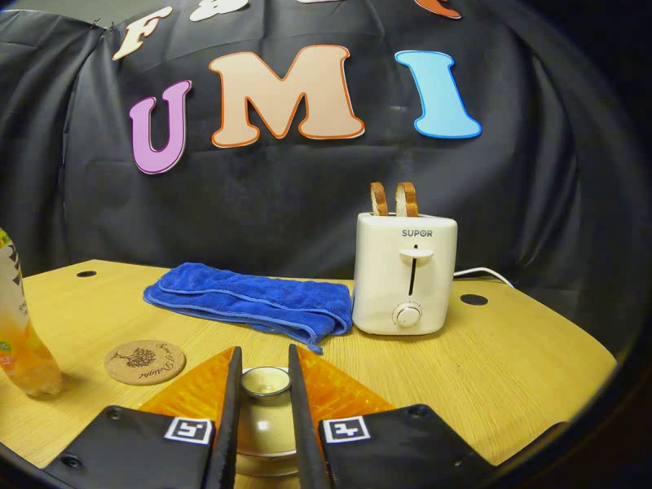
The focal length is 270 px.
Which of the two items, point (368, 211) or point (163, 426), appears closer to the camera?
point (163, 426)

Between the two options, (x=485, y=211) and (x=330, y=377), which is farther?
(x=485, y=211)

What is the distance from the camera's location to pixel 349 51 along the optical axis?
0.539 metres

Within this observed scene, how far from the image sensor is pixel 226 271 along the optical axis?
0.494 meters

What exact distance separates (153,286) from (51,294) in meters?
0.270

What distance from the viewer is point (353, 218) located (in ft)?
2.181

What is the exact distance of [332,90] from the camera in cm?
56.7

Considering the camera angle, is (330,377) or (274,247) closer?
(330,377)

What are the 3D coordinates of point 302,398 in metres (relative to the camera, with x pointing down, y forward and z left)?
(0.066, 0.084, 0.005)

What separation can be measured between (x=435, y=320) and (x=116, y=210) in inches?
38.00

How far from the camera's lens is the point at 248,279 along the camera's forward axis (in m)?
0.463

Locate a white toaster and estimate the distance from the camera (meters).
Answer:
(406, 280), 0.327 meters

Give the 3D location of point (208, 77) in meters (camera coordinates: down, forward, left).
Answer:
(-0.559, 0.565, 0.311)

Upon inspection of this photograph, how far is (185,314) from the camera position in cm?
36.3

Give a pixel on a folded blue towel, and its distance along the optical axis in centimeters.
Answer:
[251,305], 36.5 centimeters

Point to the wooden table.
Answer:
[520,363]

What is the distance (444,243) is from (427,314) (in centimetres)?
10.9

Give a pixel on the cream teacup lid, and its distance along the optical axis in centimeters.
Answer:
(266, 381), 11.4 centimeters

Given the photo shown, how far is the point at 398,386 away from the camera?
231mm

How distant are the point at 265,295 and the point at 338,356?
164 mm

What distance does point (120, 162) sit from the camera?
25.81 inches

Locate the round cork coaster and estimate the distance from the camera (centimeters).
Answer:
(144,363), 21.0 centimeters
